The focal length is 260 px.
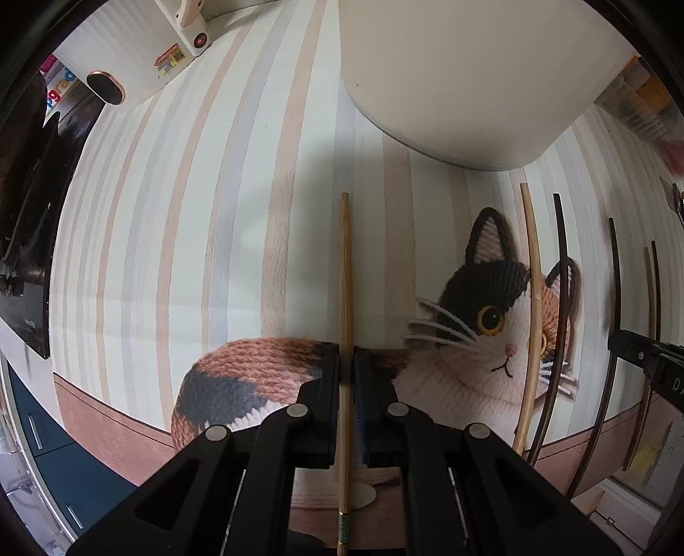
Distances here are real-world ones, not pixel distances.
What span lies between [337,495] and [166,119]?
0.31 m

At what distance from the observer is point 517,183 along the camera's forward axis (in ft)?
0.43

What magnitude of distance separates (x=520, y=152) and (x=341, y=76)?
0.13 metres

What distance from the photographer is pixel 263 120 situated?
146 millimetres

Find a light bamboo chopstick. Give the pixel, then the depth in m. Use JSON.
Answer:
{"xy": [344, 274], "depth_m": 0.131}

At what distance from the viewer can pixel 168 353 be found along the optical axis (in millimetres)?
136

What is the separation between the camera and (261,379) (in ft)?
0.43

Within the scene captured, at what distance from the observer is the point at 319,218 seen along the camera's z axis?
5.40 inches

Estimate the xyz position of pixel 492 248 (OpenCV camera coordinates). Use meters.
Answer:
(0.084, -0.022, 0.130)

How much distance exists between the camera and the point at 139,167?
14.9 cm

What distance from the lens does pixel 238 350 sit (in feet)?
0.44

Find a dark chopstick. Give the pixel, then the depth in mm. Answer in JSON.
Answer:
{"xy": [562, 308], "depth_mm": 123}

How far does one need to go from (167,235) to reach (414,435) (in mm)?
176

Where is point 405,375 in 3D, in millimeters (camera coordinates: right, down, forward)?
(31, 45, 127)

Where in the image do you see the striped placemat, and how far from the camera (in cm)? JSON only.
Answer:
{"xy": [171, 240], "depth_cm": 14.2}

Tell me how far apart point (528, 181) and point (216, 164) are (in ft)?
0.68

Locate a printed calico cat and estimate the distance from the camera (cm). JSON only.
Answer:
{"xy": [483, 325], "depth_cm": 12.7}

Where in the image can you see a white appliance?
[128,56]

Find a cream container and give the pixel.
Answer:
(470, 77)

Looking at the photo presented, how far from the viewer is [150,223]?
0.14m
